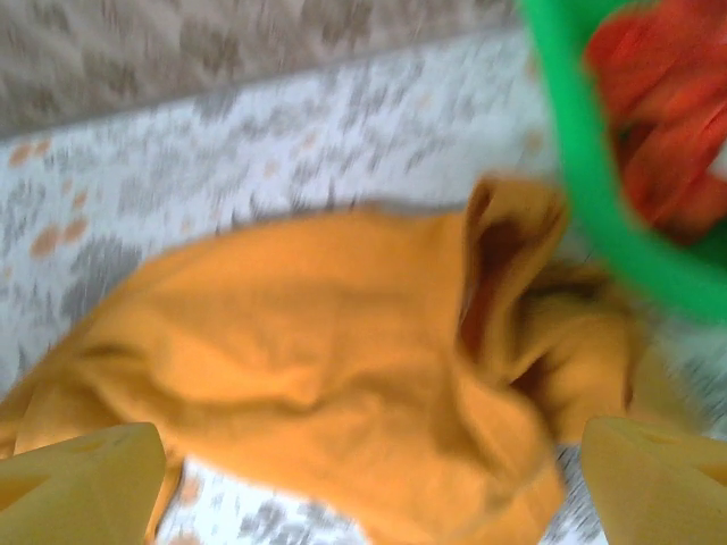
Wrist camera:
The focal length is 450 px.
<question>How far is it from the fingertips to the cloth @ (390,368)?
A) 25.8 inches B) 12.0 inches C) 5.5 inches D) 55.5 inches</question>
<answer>C)</answer>
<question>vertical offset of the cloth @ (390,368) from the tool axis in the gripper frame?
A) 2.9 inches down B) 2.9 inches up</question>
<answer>A)</answer>
